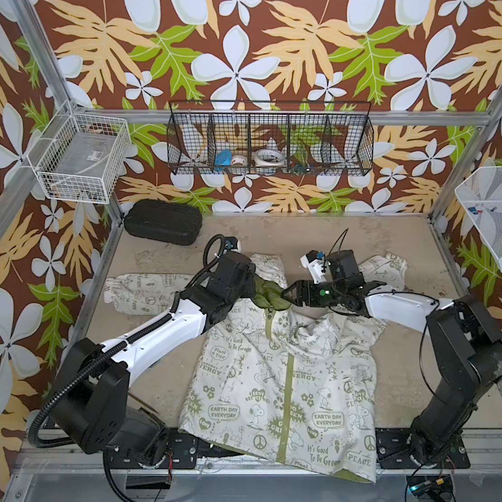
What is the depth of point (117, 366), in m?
0.440
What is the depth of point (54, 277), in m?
0.889
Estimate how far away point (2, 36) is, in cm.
71.7
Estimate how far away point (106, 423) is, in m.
0.437
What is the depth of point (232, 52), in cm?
83.2
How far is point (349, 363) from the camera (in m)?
0.879
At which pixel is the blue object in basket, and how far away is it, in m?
(223, 158), 0.947 m
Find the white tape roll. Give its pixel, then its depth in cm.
(264, 157), 100.4 cm
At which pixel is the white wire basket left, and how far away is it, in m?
(81, 157), 0.879 m
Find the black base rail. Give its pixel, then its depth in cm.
(401, 448), 74.2 cm
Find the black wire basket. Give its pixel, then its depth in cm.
(234, 138), 99.7 cm
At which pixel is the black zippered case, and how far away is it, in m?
(152, 219), 1.144 m
